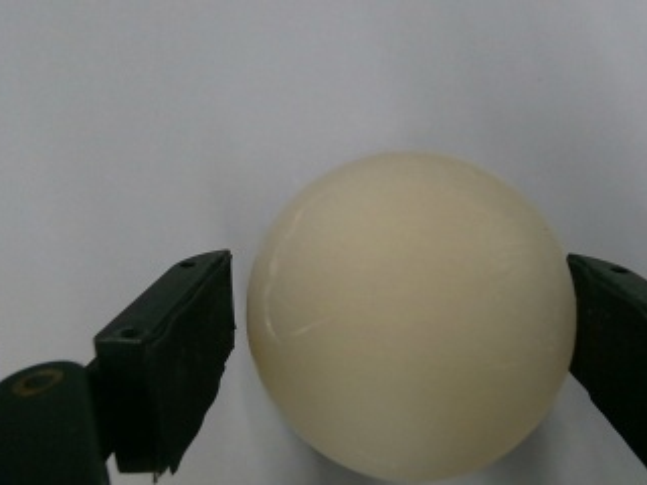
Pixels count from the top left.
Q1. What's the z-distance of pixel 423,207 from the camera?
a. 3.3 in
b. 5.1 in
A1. a.

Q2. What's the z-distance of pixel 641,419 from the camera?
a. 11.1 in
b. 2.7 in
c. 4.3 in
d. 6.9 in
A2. b.

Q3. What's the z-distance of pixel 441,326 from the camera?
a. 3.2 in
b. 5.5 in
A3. a.

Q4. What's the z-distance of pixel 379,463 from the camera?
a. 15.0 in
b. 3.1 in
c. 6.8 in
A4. b.

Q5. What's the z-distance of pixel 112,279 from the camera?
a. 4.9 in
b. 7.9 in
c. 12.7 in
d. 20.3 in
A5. a.

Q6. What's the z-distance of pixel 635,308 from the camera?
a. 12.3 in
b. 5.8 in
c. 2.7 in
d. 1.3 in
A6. c.

